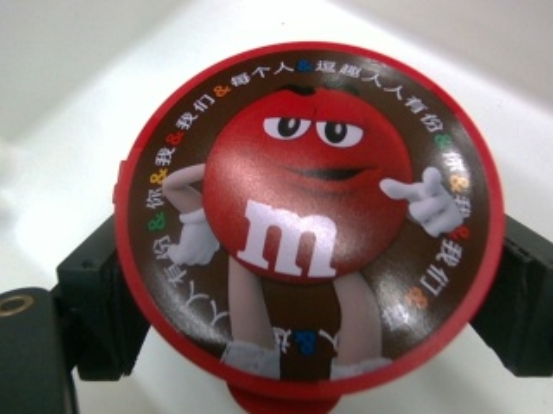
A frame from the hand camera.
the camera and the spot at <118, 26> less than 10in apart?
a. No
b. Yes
b
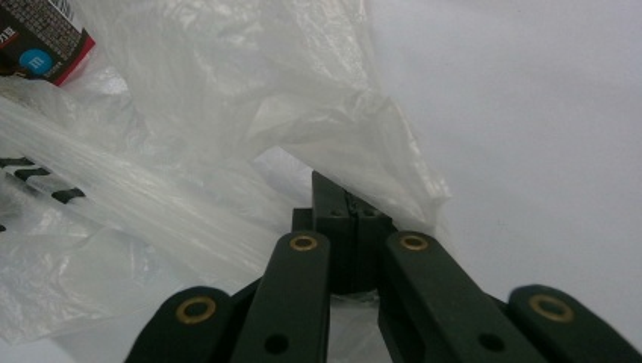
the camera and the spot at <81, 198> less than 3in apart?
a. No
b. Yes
a
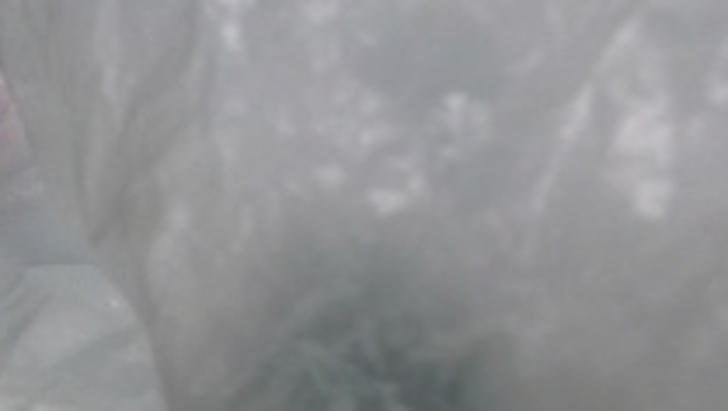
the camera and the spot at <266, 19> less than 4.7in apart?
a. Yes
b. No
b
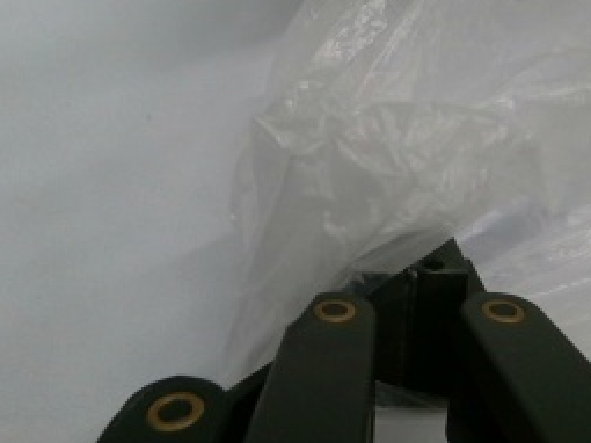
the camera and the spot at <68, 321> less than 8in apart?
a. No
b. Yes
b
